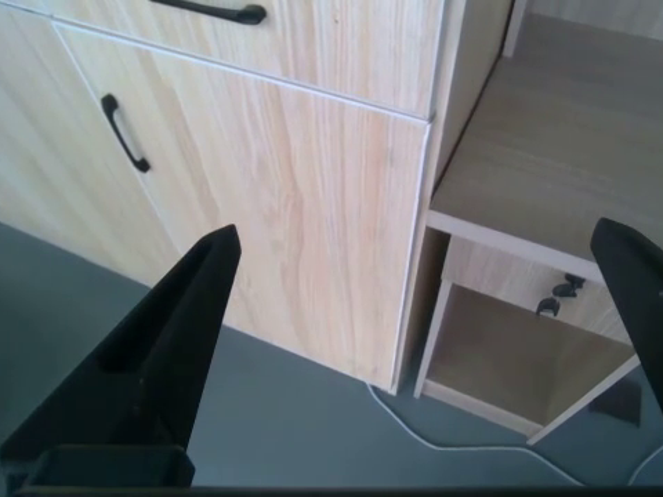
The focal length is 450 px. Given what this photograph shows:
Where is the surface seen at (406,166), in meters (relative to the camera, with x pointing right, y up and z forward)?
(0.077, 0.080, 0.446)

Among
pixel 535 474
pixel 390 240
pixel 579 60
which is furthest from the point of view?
pixel 535 474

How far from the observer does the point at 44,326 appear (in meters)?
1.192

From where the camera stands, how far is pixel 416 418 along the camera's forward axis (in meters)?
1.003

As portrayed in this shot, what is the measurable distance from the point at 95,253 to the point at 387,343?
722mm

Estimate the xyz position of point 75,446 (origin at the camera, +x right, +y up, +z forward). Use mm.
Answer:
(-38, -30, 71)

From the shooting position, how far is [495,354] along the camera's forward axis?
95.4 centimetres

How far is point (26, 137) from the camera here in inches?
30.44

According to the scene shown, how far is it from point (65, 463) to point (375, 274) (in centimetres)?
56.4

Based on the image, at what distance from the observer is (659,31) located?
638mm

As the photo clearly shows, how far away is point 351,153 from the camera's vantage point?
465 millimetres

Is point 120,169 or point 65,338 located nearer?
point 120,169

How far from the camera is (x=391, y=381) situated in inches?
35.78

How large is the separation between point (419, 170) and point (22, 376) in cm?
111.0

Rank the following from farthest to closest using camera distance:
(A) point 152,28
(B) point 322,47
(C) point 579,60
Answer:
(C) point 579,60 > (A) point 152,28 > (B) point 322,47

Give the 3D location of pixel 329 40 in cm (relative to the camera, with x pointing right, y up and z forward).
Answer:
(0.0, 17.0, 37.9)

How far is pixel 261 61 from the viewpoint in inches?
16.82

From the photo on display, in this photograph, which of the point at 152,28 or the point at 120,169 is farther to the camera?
the point at 120,169

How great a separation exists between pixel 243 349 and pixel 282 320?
0.270 meters

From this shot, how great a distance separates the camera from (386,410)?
1017 mm

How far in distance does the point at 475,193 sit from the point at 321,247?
0.229 metres

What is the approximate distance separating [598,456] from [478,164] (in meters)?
0.821

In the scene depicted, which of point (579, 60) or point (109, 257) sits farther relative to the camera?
point (109, 257)
